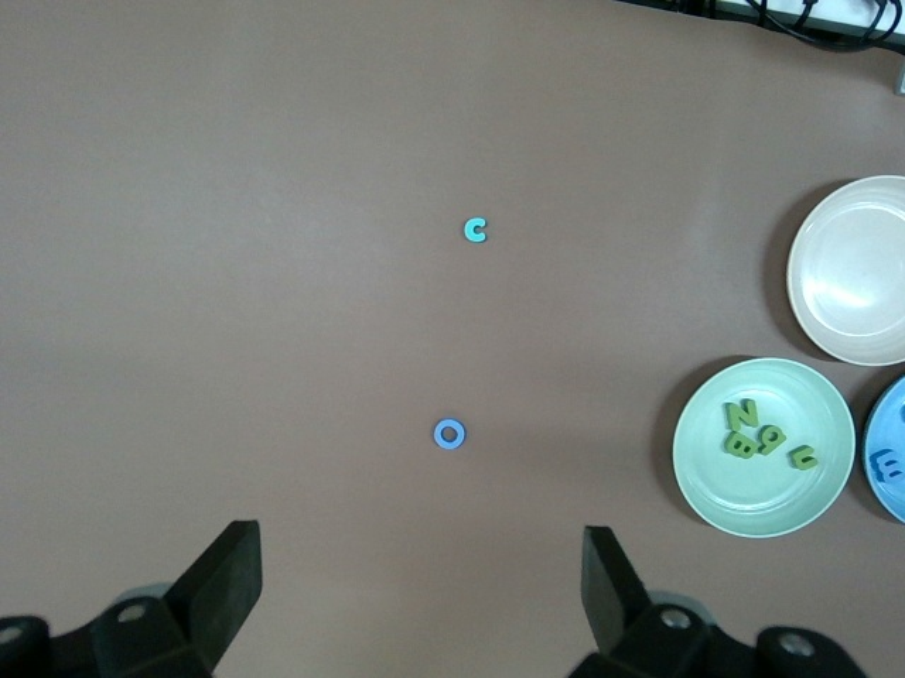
For a two-finger grasp, how wide is the green plate near (758, 495)? Use a full sentence.
The span of the green plate near (758, 495) from edge to edge is 19.6 cm.
Tell me the distance between the blue plate near (884, 438) and the green plate near (758, 495). Use a full sentence.
Measured point to point, the blue plate near (884, 438) and the green plate near (758, 495) are 15.0 cm apart.
What's the distance to the blue plate near (884, 438) from the camera position? Use a full sentence.
In camera coordinates, the blue plate near (884, 438) has a depth of 59.9 cm.
Let me know the depth of the green plate near (758, 495). Use a full sentence.
The camera is separated from the green plate near (758, 495) by 60.7 cm.
